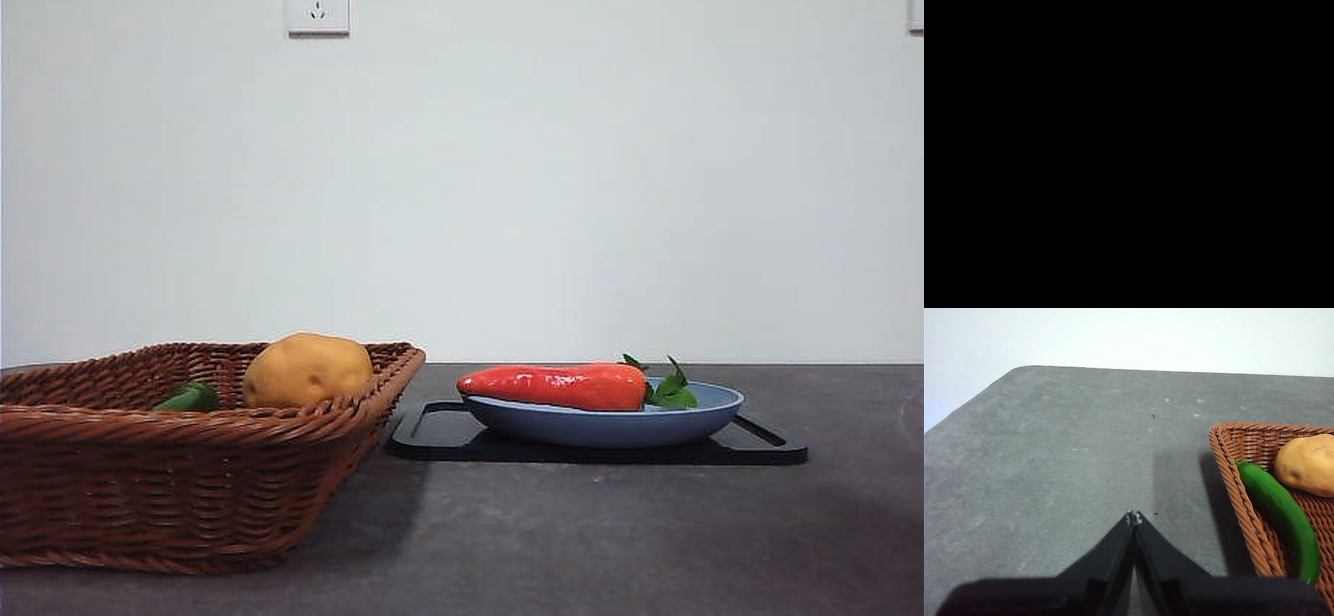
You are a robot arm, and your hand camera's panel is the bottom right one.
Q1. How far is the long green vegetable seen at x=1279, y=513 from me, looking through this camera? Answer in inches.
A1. 10.3 inches.

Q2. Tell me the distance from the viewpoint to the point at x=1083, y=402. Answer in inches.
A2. 21.8 inches.

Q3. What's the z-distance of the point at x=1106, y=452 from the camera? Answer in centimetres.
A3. 40.7 centimetres.

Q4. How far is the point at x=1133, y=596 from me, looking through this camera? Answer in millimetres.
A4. 231 millimetres.

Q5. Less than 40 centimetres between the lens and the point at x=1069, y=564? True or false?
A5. True.

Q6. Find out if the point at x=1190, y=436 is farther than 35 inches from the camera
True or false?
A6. False.

